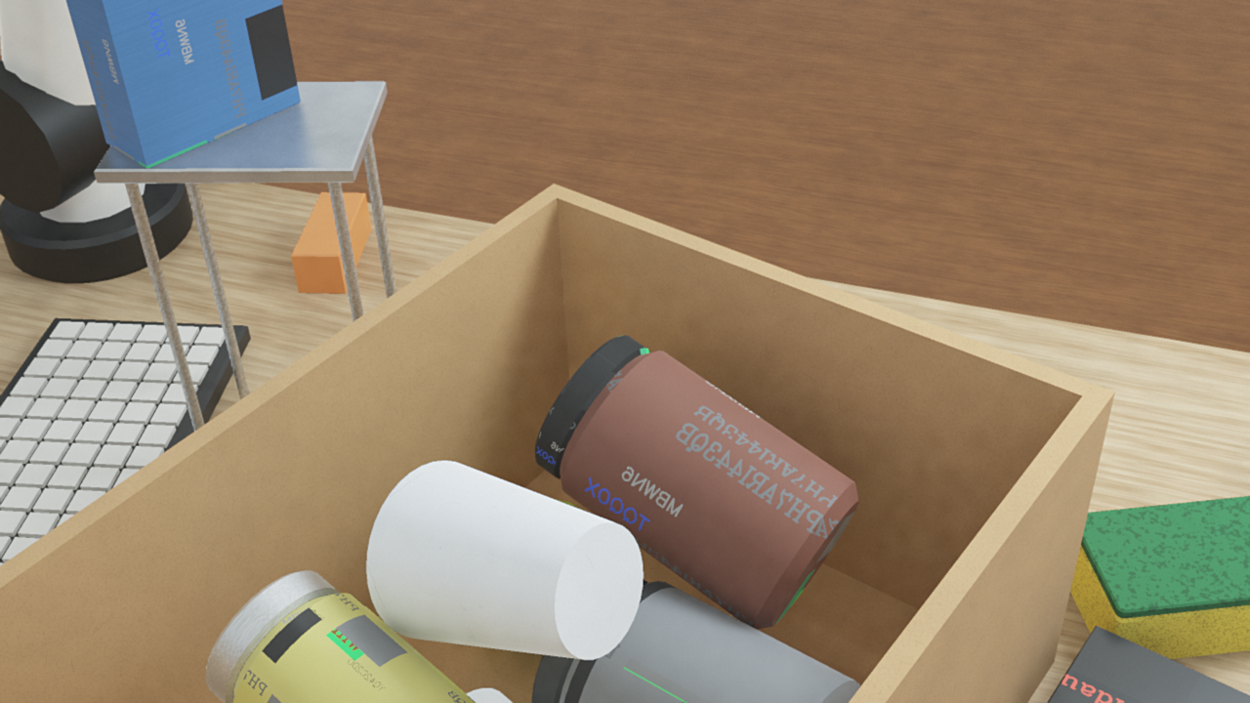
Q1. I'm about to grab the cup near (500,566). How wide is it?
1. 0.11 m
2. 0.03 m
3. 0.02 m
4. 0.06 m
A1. 4.

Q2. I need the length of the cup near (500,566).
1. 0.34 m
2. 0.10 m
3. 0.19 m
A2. 2.

